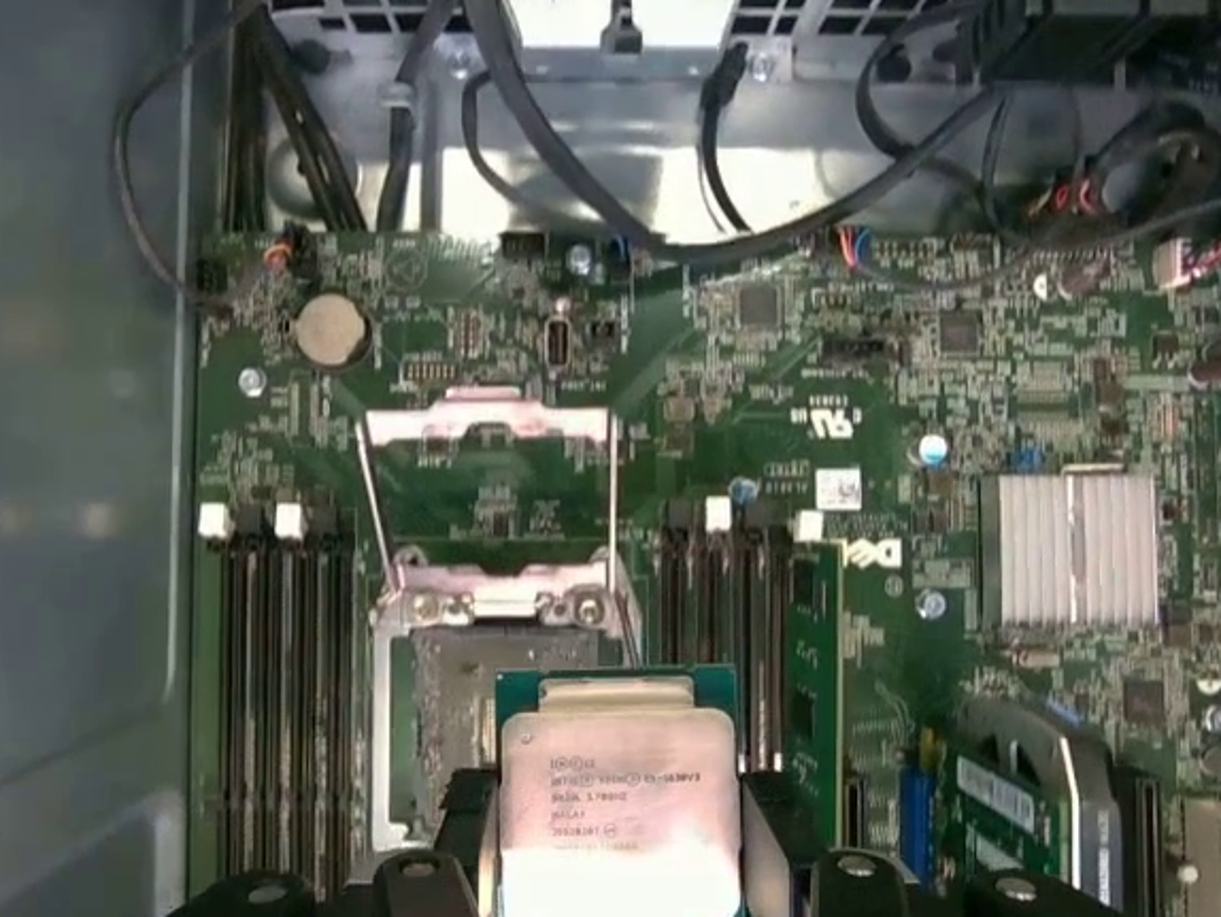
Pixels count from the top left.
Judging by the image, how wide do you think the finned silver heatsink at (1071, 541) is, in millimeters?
47

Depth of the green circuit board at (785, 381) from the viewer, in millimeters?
243

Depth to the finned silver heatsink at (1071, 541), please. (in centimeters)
23.1

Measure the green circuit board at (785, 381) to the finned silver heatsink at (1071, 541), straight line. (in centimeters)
8.9

